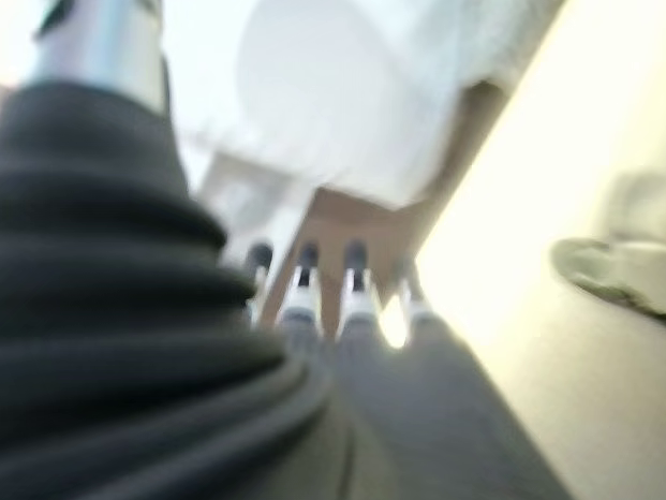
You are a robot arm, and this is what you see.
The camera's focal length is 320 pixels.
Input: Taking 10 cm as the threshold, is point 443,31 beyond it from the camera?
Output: Yes
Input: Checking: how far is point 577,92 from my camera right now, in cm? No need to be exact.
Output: It's about 49 cm away.
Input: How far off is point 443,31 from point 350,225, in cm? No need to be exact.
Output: Estimated: 23 cm.
